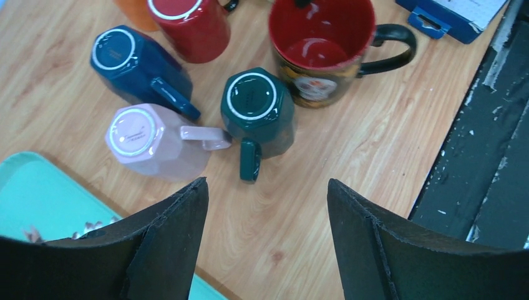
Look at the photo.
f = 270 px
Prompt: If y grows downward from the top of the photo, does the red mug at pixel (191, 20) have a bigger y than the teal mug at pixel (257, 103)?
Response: No

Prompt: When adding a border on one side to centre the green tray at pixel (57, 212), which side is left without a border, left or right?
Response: Right

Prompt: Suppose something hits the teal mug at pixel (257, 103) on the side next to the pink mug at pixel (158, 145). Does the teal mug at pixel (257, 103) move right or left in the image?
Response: Right

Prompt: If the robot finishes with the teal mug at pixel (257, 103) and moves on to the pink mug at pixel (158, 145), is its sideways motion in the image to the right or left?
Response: Left

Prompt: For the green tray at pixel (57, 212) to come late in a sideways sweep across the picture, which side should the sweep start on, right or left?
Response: Right

